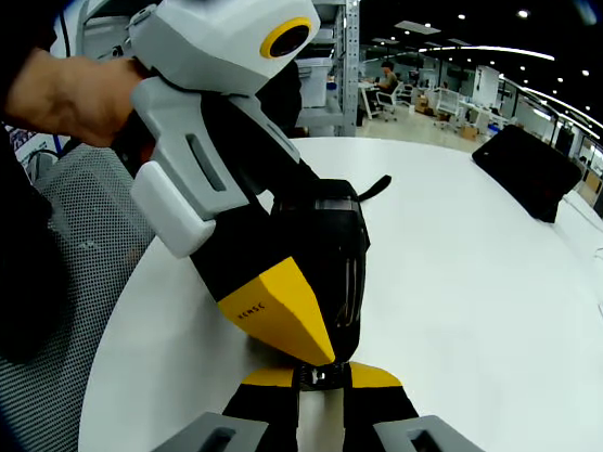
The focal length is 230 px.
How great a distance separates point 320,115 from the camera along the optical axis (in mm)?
893

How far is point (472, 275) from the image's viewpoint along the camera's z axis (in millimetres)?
164

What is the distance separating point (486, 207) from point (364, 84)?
399.5 centimetres

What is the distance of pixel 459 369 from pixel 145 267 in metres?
0.295

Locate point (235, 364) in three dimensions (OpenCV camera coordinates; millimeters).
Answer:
(-45, 89, 126)

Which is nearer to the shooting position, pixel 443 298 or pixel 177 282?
pixel 443 298

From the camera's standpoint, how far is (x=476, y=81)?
3.170 metres

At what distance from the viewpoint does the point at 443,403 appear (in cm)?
8.9

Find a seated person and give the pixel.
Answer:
(385, 79)

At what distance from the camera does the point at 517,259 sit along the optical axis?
17.1 cm

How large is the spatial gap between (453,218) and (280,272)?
24.3 centimetres

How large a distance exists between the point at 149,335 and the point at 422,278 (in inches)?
9.17

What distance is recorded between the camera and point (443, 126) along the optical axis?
3405 millimetres

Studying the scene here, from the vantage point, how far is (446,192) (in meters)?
0.278

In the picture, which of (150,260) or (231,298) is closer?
(231,298)

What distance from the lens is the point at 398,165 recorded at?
345 millimetres

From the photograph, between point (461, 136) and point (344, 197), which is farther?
point (461, 136)

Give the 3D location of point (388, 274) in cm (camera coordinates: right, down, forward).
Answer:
(7.1, 3.9, 17.5)
